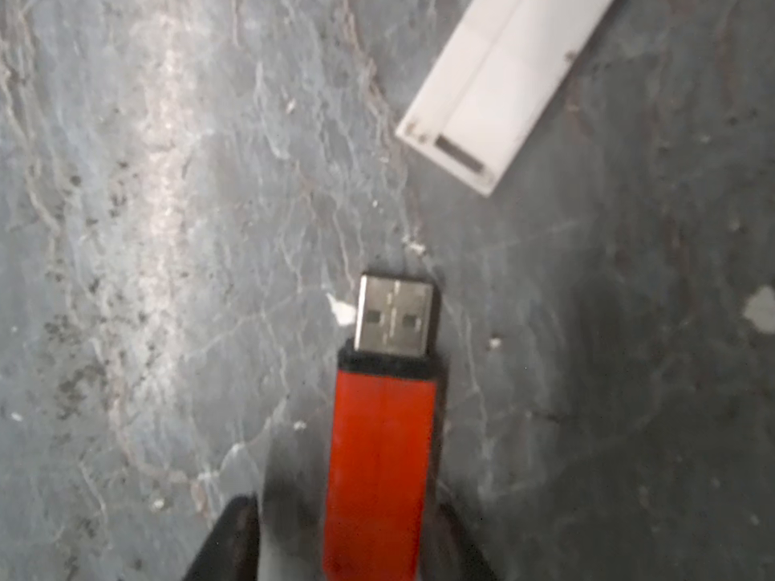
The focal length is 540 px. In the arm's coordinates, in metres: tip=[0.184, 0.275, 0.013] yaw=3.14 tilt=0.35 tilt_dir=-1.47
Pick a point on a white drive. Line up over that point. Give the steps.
White drive: at (520, 42)
Going straight down, the gripper lands at: (350, 525)
Gap right in the picture ~ 0.026 m
Gap up in the picture ~ 0.077 m
Picture right, in the arm's axes = (cos(yaw), sin(yaw)) = (cos(3.14), sin(3.14)) = (-1.000, 0.002)
Picture up, in the arm's axes = (-sin(yaw), cos(yaw)) = (-0.002, -1.000)
Move = gap right * picture right + gap up * picture up = 0.026 * (-1.000, 0.002) + 0.077 * (-0.002, -1.000) = (-0.026, -0.077) m
Target = tip + move = (0.184, 0.275) + (-0.026, -0.077) = (0.158, 0.198) m
Length of the move = sqrt((-0.026)**2 + (-0.077)**2) = 0.081 m
Lined up to begin with (within 0.02 m)? 0.081 >= 0.02, so no
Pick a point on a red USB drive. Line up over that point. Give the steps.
Red USB drive: at (379, 477)
Going straight down, the gripper lands at: (350, 525)
Gap right in the picture ~ 0.005 m
Gap up in the picture ~ 0.011 m
Picture right, in the arm's axes = (cos(yaw), sin(yaw)) = (cos(3.14), sin(3.14)) = (-1.000, 0.002)
Picture up, in the arm's axes = (-sin(yaw), cos(yaw)) = (-0.002, -1.000)
Move = gap right * picture right + gap up * picture up = 0.005 * (-1.000, 0.002) + 0.011 * (-0.002, -1.000) = (-0.005, -0.011) m
Target = tip + move = (0.184, 0.275) + (-0.005, -0.011) = (0.179, 0.264) m
Length of the move = sqrt((-0.005)**2 + (-0.011)**2) = 0.012 m
Lined up to begin with (within 0.02 m)? 0.012 < 0.02, so yes
